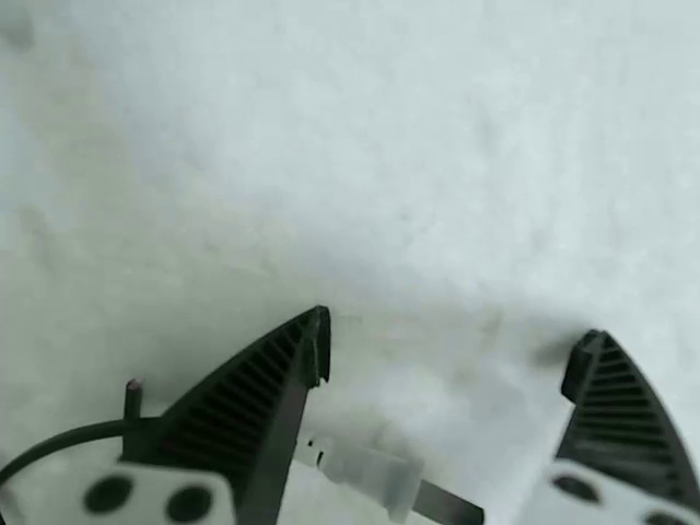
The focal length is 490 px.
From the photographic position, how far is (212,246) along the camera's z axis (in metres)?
0.120

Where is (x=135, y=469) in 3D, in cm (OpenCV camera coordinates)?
(-3.5, 3.3, 7.9)

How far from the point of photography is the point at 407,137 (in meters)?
0.111

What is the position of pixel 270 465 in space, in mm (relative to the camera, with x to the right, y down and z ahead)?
(-16, 37, 91)

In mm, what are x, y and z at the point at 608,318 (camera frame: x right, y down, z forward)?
(59, 13, 118)

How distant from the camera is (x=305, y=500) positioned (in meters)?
0.135

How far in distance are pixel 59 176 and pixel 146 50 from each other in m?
0.037

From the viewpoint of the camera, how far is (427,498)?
0.111 meters

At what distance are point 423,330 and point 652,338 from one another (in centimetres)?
5.4

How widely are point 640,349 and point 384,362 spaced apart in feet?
0.201

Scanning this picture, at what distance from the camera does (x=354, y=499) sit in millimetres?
135

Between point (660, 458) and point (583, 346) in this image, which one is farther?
point (583, 346)

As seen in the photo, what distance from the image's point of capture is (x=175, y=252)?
12.0 centimetres

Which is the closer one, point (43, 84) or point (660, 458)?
point (660, 458)

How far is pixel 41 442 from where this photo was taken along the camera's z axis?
133mm

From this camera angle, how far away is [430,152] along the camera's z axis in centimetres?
11.1

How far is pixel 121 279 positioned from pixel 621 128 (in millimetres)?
122

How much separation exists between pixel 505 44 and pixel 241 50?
5.7 cm

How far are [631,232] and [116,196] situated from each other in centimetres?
12.0

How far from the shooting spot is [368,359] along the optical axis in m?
0.124
